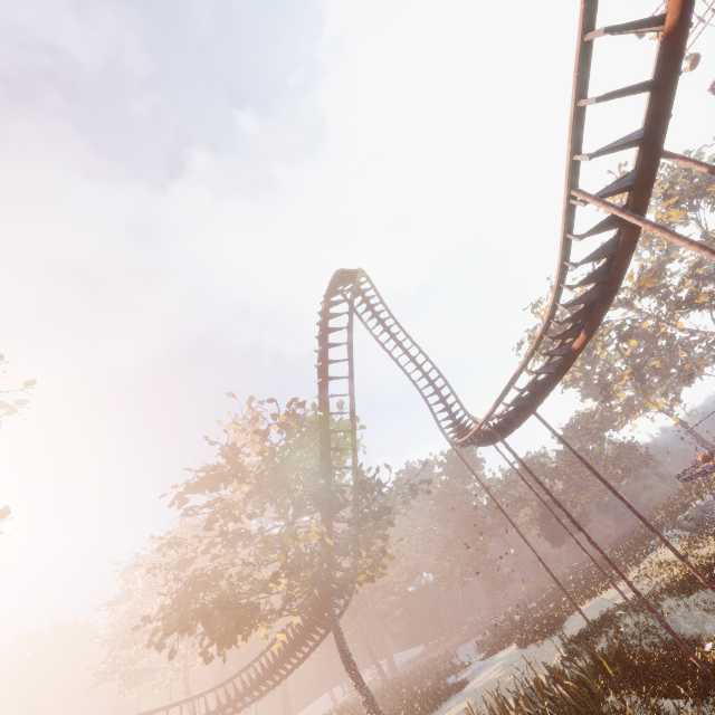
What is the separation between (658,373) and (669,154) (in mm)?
63282

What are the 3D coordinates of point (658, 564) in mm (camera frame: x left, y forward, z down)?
(-19884, 23609, 13686)

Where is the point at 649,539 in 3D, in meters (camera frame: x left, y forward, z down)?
(-27.71, 33.91, 17.22)

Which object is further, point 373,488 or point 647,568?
point 647,568

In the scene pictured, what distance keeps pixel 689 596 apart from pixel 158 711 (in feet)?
111

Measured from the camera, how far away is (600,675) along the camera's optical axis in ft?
37.9

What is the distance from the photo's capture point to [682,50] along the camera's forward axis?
20.0ft

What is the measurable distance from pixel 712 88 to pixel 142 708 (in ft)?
384

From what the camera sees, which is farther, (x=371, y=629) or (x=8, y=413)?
(x=371, y=629)

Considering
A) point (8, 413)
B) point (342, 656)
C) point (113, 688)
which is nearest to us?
point (8, 413)

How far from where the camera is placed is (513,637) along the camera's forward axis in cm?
3052

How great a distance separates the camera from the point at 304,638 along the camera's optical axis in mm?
21688

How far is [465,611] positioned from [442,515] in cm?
2492

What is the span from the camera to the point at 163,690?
60.2m

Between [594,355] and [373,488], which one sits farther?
[594,355]

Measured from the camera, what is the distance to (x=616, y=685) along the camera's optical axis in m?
9.71

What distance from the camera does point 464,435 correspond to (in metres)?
23.2

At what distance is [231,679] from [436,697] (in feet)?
50.1

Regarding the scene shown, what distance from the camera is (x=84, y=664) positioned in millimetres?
63875

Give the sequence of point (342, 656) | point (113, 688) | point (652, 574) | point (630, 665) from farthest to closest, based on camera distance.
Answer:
point (113, 688) > point (652, 574) > point (342, 656) > point (630, 665)

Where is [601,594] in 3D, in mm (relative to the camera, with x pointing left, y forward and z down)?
(-17316, 25359, 16840)

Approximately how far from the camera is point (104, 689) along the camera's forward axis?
57.2 metres

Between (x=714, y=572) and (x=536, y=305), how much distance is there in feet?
108
